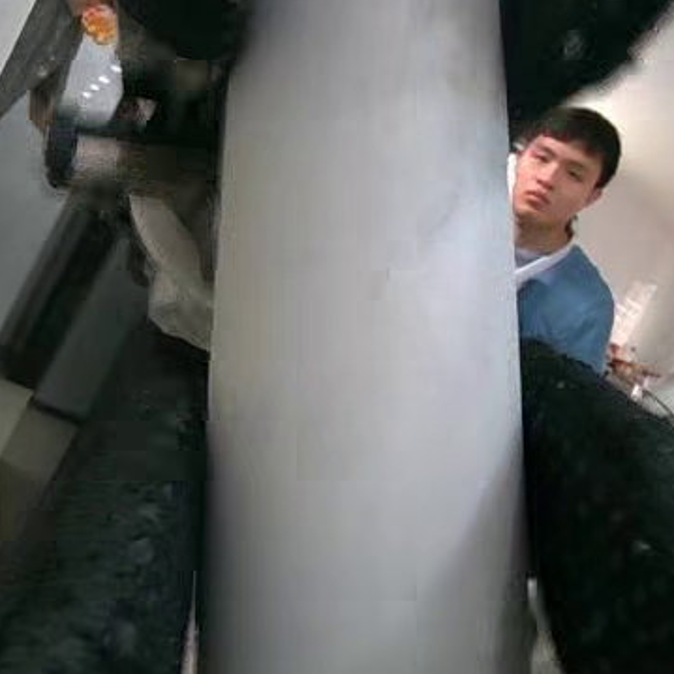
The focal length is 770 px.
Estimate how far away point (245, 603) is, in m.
0.07
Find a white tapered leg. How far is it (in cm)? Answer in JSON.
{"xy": [365, 641], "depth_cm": 7.2}
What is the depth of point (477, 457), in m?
0.08
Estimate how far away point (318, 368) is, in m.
0.08
